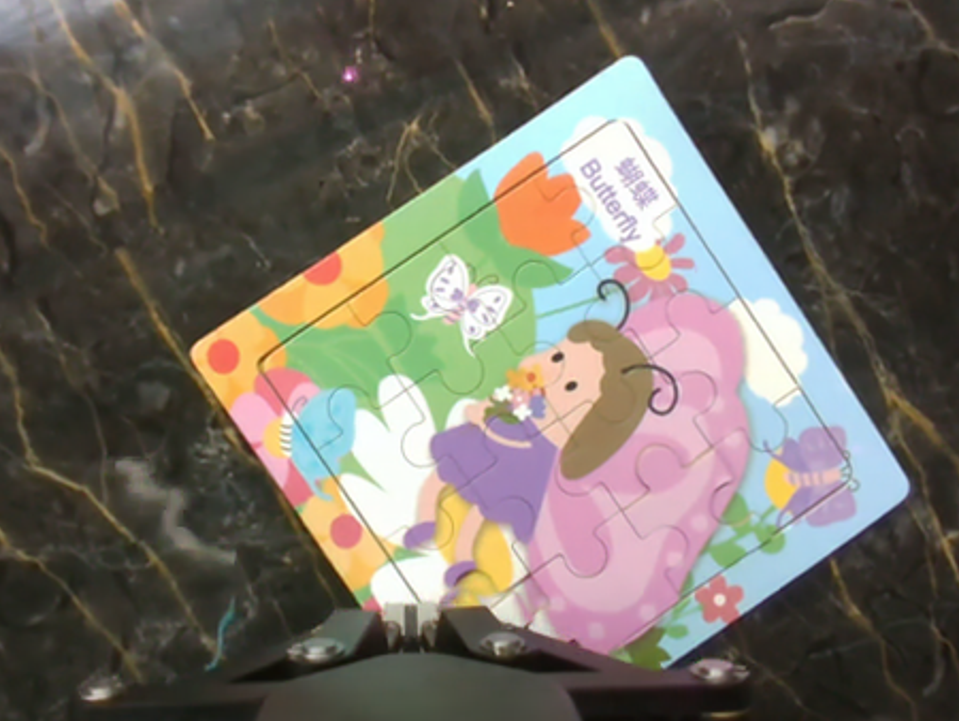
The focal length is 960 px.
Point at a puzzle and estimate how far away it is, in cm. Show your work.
Position in the image: (542, 406)
Edges: (335, 568), (775, 274)
Size in the image = sqrt((775 - 335)**2 + (568 - 274)**2) = 529 px
True size ~ 14.7 cm
Distance from the camera = focal length * true size / size in the image = 960 * 14.7 / 529 = 26.7 cm
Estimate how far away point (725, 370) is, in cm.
27.0
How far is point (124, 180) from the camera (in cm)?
25.9
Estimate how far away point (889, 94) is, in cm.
27.6
